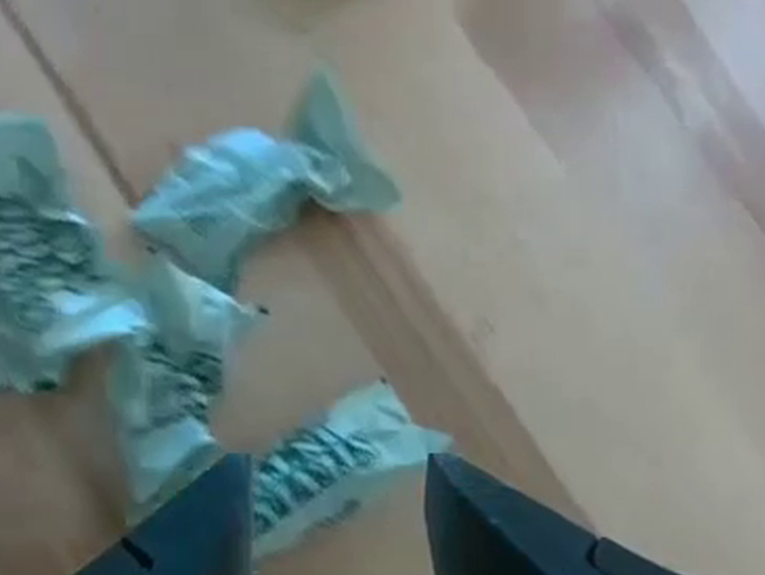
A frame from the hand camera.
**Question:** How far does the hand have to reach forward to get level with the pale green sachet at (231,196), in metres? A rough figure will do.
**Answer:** 0.03 m

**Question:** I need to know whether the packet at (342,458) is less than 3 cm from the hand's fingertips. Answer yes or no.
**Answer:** yes

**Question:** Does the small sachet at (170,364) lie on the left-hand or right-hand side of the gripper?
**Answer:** left

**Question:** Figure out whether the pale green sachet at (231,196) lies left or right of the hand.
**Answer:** left

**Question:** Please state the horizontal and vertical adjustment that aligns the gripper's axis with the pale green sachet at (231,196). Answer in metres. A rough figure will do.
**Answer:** left by 0.02 m, then up by 0.04 m

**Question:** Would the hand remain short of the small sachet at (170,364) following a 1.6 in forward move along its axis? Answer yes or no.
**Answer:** no

